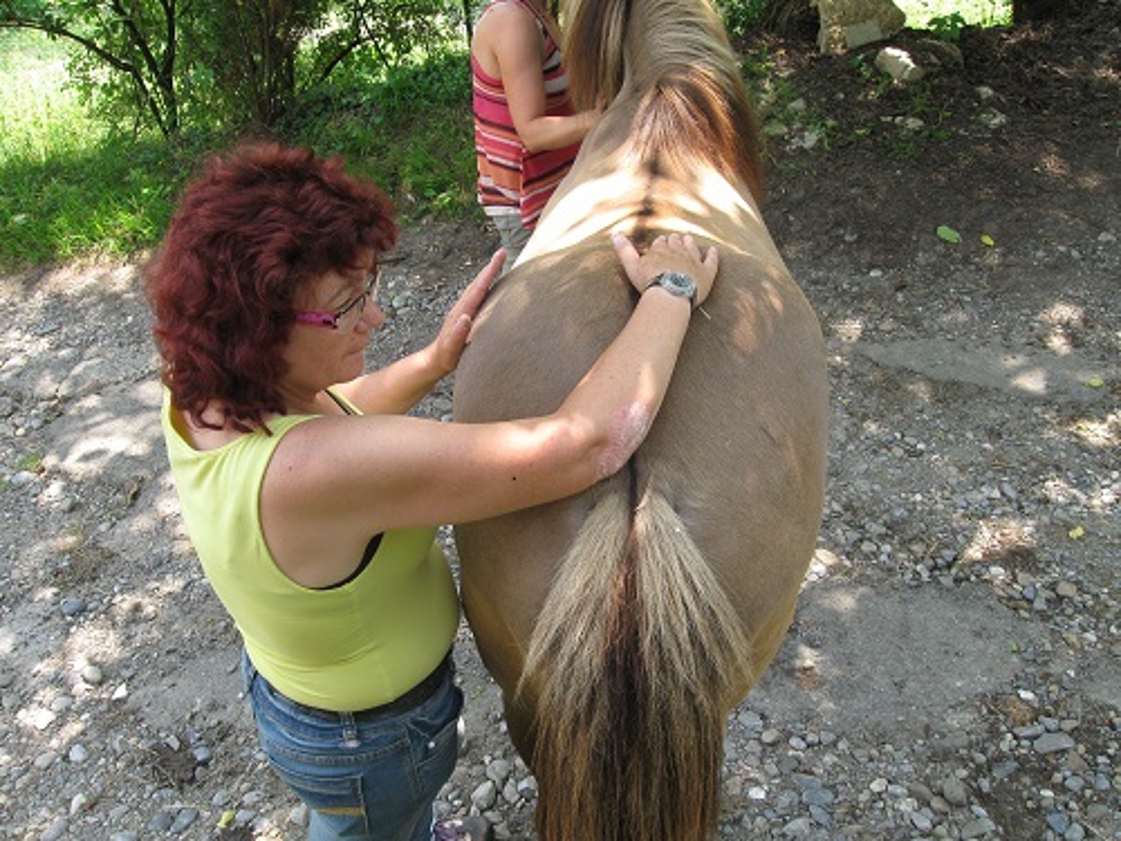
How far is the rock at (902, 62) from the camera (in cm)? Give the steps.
Endpoints: (878, 52), (921, 77)
Physical span ≈ 27.4 cm
Apparent span = √((921 - 878)² + (77 - 52)²) = 50 px
Focal length ≈ 960 px
Depth = focal length · physical span / apparent span = 960 · 27.4 / 50 = 526.1 cm
